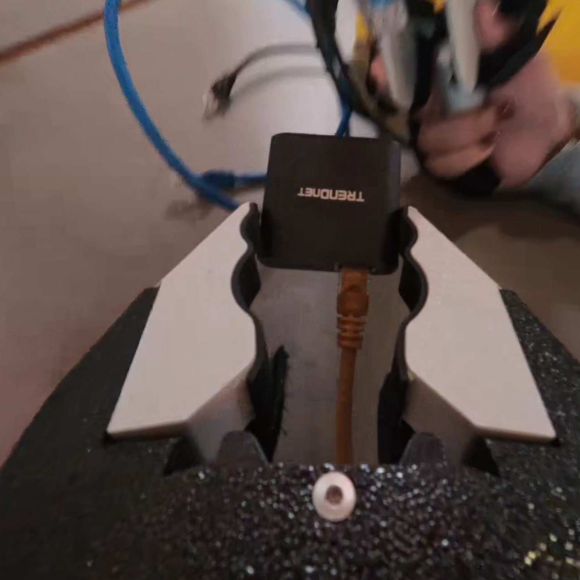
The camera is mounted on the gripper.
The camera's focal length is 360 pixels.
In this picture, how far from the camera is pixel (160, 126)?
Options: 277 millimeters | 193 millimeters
277 millimeters
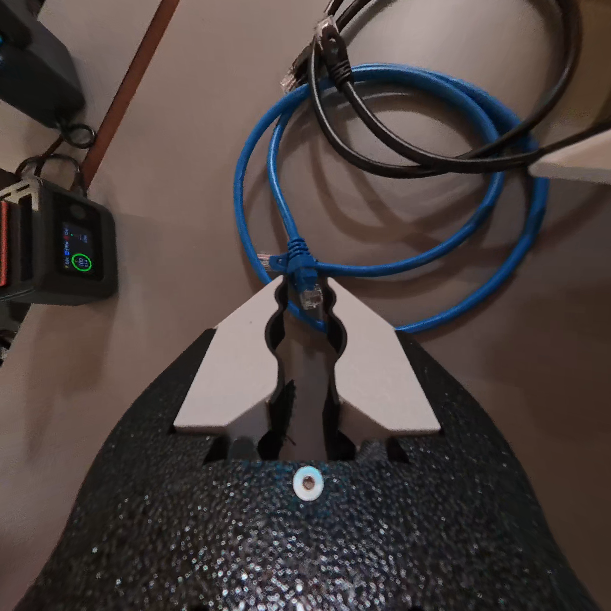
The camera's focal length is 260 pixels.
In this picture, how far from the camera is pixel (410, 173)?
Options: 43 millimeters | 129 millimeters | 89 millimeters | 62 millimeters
129 millimeters
